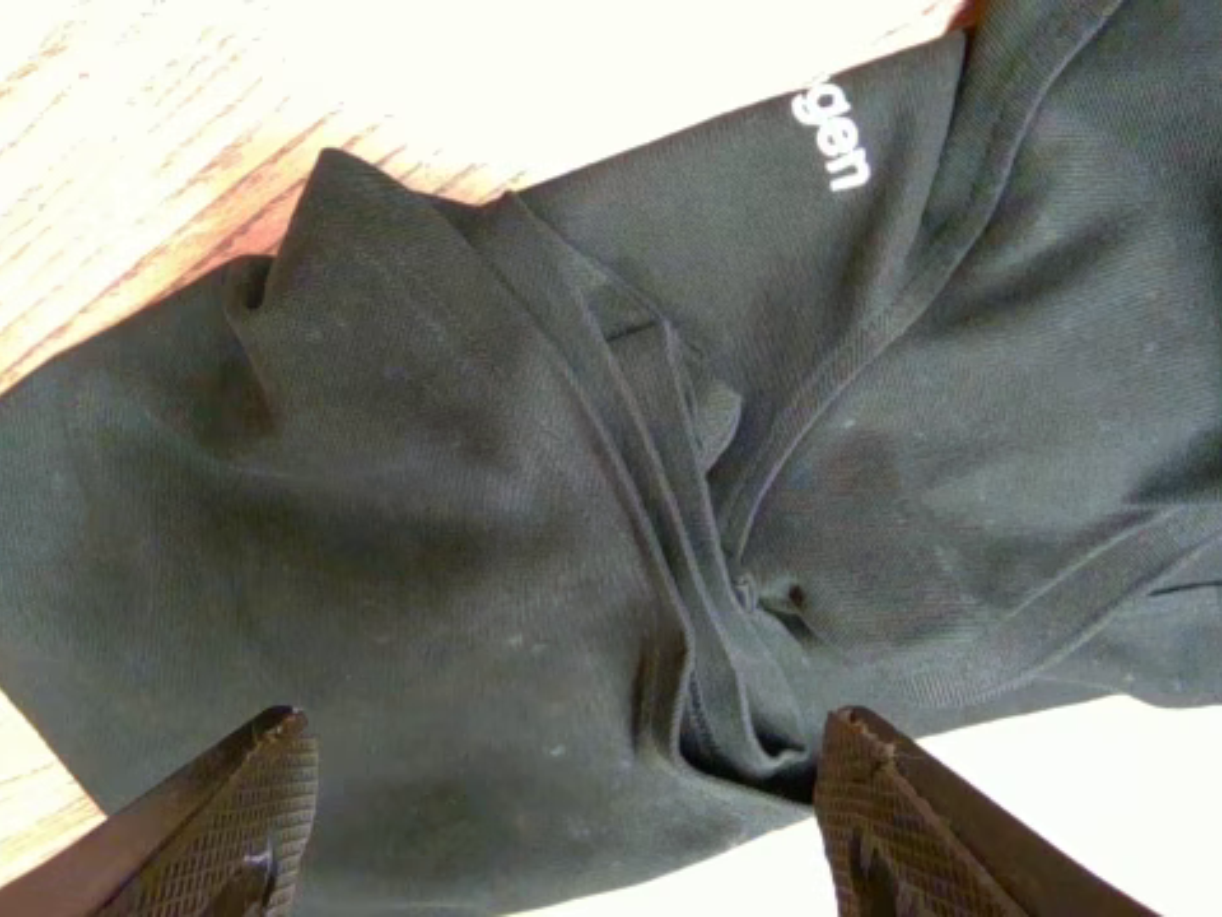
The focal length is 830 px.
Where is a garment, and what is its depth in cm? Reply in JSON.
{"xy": [859, 408], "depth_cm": 19.7}
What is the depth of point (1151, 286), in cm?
18.9
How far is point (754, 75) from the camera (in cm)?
19.5
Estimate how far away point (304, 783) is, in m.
0.10
